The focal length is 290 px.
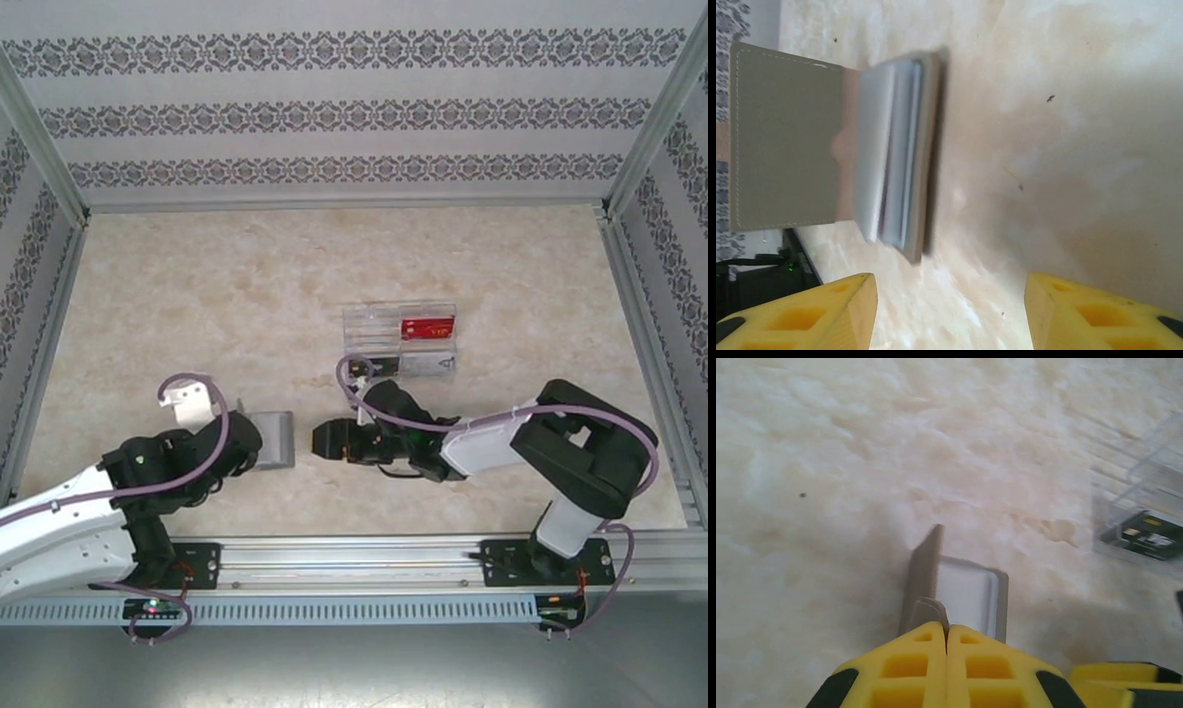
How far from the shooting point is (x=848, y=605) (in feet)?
0.675

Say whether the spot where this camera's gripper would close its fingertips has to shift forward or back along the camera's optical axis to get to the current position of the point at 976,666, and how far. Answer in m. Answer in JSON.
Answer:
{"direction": "back", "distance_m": 0.022}

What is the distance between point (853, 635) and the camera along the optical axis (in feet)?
0.658

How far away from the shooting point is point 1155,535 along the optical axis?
0.905 feet

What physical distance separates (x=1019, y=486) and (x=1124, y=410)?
23.1 centimetres

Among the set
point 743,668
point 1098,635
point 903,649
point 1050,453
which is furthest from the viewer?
point 1050,453

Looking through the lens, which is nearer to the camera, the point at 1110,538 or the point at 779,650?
the point at 779,650

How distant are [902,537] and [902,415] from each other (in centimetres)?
12.2

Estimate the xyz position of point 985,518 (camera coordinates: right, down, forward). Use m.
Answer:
(0.038, -0.015, 0.264)

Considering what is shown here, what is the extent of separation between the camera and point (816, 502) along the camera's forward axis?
0.221 meters

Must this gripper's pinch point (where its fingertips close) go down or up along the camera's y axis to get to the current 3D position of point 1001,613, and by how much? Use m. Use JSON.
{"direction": "down", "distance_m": 0.030}

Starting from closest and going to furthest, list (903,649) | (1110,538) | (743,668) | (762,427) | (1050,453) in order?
(903,649) < (743,668) < (762,427) < (1110,538) < (1050,453)

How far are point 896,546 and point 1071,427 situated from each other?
0.261m

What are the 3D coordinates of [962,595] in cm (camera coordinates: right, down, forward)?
(1.3, 4.5, 21.5)

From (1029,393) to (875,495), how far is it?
22.8 centimetres

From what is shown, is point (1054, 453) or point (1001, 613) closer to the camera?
point (1001, 613)

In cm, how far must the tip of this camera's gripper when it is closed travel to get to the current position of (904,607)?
12.6

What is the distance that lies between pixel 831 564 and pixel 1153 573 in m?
0.327

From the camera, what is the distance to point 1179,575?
320 mm

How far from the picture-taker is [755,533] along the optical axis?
0.201 metres

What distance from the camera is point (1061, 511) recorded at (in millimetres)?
295

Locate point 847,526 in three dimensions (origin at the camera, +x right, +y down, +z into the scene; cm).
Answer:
(-7.5, -0.7, 22.3)

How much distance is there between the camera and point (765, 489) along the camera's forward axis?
21.2cm

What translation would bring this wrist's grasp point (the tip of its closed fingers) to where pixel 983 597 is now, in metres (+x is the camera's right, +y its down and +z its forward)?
(0.029, 0.014, 0.128)

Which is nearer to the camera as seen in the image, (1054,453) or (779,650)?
(779,650)

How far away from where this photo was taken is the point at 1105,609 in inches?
10.82

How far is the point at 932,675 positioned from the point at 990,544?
0.202 m
